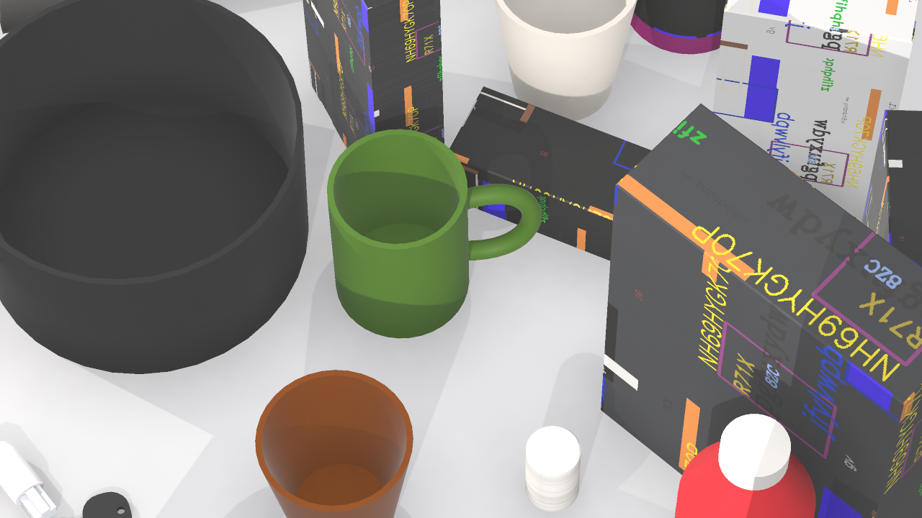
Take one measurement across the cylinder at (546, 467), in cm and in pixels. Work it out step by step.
True span ≈ 2.5 cm
Endpoints: (526, 467), (579, 469)
Apparent span = √((579 - 526)² + (469 - 467)²) = 53 px
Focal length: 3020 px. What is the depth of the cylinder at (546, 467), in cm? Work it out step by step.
Depth = focal length × true span / apparent span = 3020 × 2.5 / 53 = 142.5 cm
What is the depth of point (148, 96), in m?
1.574
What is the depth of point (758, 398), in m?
1.342
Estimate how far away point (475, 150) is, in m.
1.512
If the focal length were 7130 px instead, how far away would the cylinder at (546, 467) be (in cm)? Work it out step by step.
Depth = focal length × true span / apparent span = 7130 × 2.5 / 53 = 336.3 cm
